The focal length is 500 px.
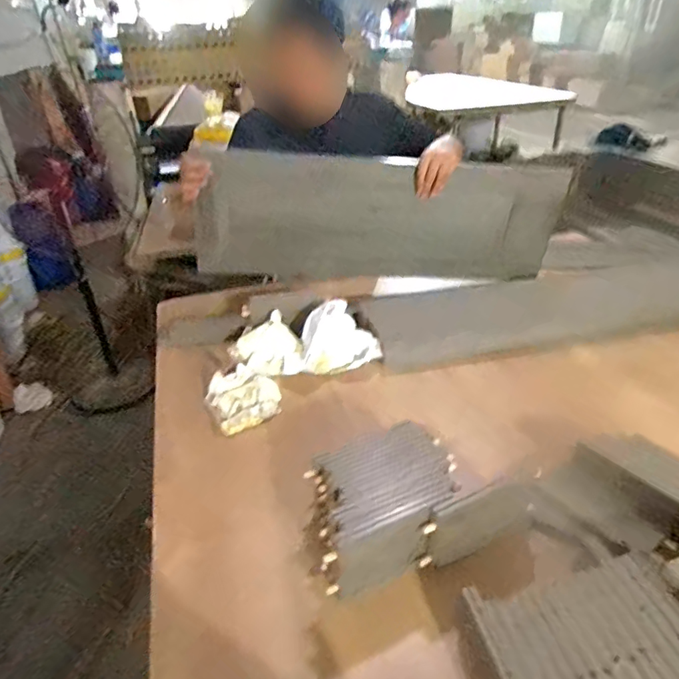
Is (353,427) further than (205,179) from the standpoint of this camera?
No

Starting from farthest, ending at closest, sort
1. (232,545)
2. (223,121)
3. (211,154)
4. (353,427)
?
1. (223,121)
2. (211,154)
3. (353,427)
4. (232,545)

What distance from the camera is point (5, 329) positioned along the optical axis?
231.1cm

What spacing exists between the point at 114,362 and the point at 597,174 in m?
2.59

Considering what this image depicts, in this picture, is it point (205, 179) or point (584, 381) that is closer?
point (584, 381)

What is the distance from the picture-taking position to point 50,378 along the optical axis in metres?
2.31

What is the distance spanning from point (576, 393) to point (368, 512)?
57.7cm

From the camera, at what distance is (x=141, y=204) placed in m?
2.50

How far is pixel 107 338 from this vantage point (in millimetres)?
2443

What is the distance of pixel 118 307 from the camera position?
8.377 ft

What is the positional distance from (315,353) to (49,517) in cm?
133.6

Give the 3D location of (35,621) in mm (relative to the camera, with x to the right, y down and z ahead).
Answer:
(-923, 856, 1519)

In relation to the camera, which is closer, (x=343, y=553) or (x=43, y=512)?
(x=343, y=553)

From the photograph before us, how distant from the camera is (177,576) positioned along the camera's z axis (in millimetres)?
691

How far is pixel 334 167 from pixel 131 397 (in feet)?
5.48

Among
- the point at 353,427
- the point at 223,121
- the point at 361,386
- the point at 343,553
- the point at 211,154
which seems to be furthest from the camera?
the point at 223,121

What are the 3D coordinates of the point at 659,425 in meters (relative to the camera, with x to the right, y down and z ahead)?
(0.558, 0.151, 0.873)

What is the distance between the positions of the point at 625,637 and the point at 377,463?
0.31 metres

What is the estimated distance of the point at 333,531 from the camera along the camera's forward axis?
0.57m

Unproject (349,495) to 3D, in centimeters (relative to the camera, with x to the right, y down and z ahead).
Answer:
(1.2, 18.6, 59.8)

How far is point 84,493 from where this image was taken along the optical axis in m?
1.84

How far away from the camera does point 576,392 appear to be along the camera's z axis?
95.8cm

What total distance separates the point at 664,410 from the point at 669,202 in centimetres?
166.6
